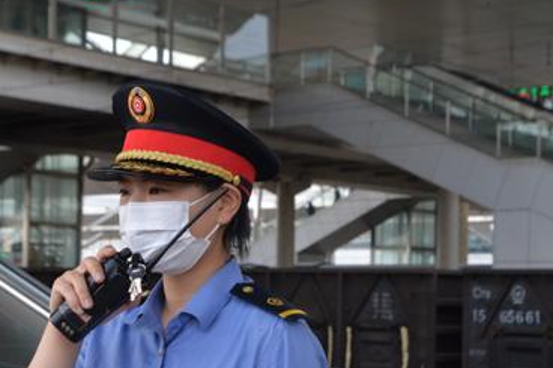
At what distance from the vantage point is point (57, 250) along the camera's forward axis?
113 feet

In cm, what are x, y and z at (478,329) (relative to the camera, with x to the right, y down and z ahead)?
(260, 187, 1465)

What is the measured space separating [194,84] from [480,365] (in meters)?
12.0

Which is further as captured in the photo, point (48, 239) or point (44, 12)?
point (48, 239)

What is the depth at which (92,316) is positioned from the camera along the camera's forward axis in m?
2.04

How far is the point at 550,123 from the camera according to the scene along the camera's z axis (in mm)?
23560

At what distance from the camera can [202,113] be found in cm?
220

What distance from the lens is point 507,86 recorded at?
43032mm

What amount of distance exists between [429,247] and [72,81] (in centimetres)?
2849

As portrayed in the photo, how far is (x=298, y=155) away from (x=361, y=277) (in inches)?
690

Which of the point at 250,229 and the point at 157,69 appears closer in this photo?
the point at 250,229

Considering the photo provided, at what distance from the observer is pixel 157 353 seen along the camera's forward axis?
83.2 inches

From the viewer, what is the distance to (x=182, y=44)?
24.6 metres

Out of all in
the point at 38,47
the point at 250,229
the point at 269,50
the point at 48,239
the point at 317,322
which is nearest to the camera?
the point at 250,229

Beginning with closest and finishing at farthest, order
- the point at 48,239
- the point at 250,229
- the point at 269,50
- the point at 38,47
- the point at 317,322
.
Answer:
the point at 250,229 < the point at 317,322 < the point at 38,47 < the point at 269,50 < the point at 48,239

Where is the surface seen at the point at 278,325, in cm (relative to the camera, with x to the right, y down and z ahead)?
(0, 25, 207)

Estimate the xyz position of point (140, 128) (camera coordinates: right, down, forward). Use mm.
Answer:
(-265, -108, 2265)

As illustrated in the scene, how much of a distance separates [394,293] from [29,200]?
21.0 metres

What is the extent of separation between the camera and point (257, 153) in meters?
2.30

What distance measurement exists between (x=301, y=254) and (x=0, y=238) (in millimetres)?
15795

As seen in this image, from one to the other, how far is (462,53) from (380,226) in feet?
39.7

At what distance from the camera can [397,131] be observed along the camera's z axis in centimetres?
2564

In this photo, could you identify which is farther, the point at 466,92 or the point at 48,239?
the point at 48,239
